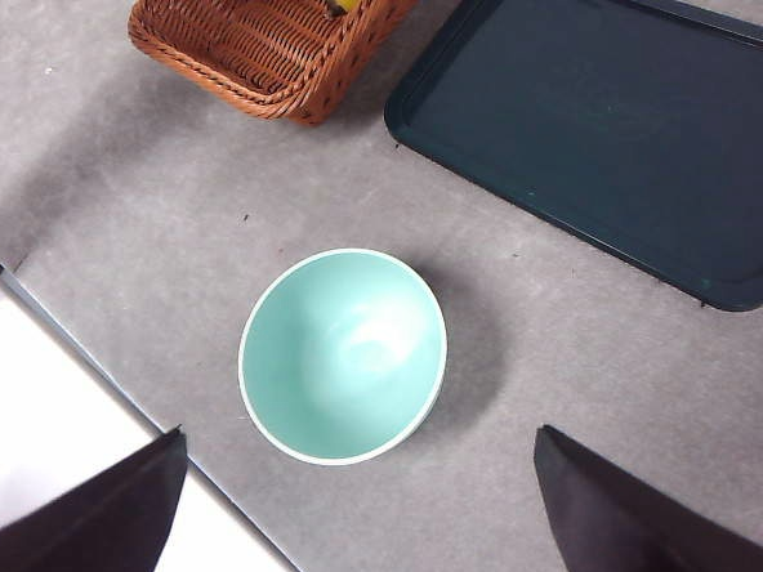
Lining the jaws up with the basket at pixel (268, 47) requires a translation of 2.9 inches left and 3.8 inches up.
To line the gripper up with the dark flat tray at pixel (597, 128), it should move 5.7 inches right and 1.8 inches up.
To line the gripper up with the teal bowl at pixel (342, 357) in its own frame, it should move 0.5 inches left and 3.5 inches down.
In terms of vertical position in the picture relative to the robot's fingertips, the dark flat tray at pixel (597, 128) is further up.
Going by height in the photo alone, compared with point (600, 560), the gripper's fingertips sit higher.
